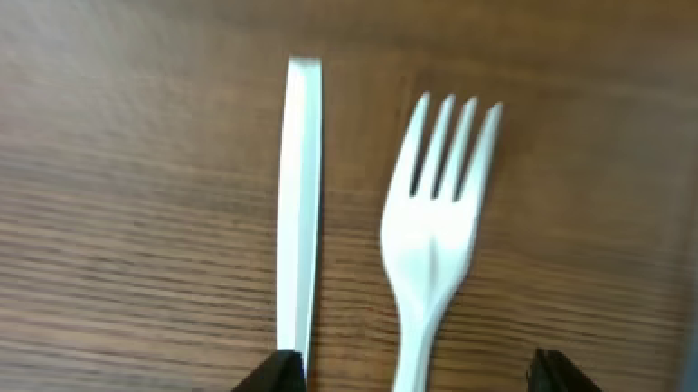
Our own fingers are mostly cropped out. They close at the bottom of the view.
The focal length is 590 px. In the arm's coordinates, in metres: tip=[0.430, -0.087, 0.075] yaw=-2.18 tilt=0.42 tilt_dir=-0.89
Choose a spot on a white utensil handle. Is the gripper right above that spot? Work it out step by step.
White utensil handle: at (416, 335)
Going straight down, the gripper lands at: (389, 272)
Offset right in the image ≈ 0.008 m
Offset up in the image ≈ -0.020 m
Image right, in the arm's axes = (cos(yaw), sin(yaw)) = (cos(-2.18), sin(-2.18)) = (-0.572, -0.820)
Image up, in the arm's axes = (-sin(yaw), cos(yaw)) = (0.820, -0.572)
Move = offset right · image right + offset up · image up = 0.008 · (-0.572, -0.820) + (-0.020) · (0.820, -0.572) = (-0.021, 0.005) m
Goal = tip + move = (0.430, -0.087) + (-0.021, 0.005) = (0.409, -0.082) m
Length of the move = √((-0.021)² + 0.005²) = 0.022 m
Lined up (within 0.02 m)? 0.022 ≥ 0.02, so no
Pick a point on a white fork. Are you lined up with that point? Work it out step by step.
White fork: at (429, 212)
Going straight down, the gripper lands at: (389, 272)
Offset right in the image ≈ 0.011 m
Offset up in the image ≈ 0.017 m
Image right, in the arm's axes = (cos(yaw), sin(yaw)) = (cos(-2.18), sin(-2.18)) = (-0.572, -0.820)
Image up, in the arm's axes = (-sin(yaw), cos(yaw)) = (0.820, -0.572)
Move = offset right · image right + offset up · image up = 0.011 · (-0.572, -0.820) + 0.017 · (0.820, -0.572) = (0.008, -0.019) m
Goal = tip + move = (0.430, -0.087) + (0.008, -0.019) = (0.438, -0.106) m
Length of the move = √(0.008² + (-0.019)²) = 0.021 m
Lined up (within 0.02 m)? 0.021 ≥ 0.02, so no
